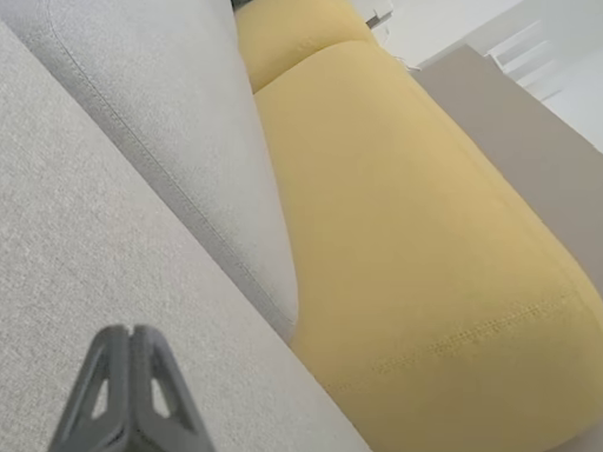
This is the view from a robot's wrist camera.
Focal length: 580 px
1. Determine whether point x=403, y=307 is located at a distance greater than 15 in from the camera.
yes
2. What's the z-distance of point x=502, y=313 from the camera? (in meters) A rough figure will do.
about 0.80 m
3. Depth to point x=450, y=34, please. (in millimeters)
about 2082 mm
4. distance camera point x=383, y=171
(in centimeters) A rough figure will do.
about 112 cm
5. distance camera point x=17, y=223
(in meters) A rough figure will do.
about 0.25 m
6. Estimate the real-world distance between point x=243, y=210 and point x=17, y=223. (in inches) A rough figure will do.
about 20 in
